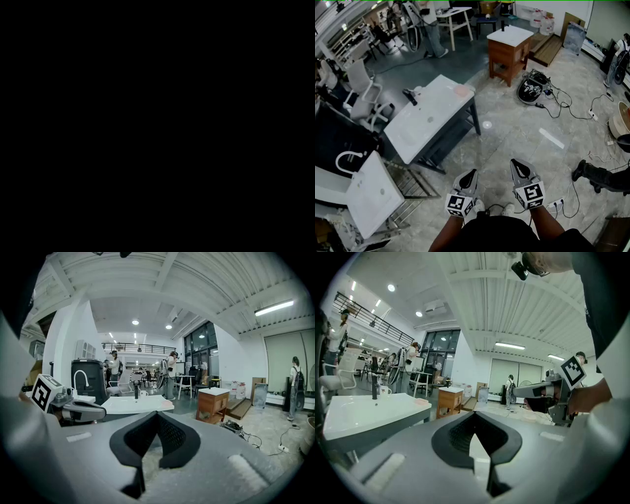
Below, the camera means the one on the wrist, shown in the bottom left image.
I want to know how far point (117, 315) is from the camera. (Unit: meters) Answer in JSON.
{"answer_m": 4.455}
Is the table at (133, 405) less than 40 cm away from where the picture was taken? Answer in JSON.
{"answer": false}
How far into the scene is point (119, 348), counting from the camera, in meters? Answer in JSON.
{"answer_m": 6.023}
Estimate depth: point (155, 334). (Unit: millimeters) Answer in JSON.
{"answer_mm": 6579}
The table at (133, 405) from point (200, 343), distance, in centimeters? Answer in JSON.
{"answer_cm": 596.0}
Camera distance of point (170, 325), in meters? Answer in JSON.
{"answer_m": 5.417}
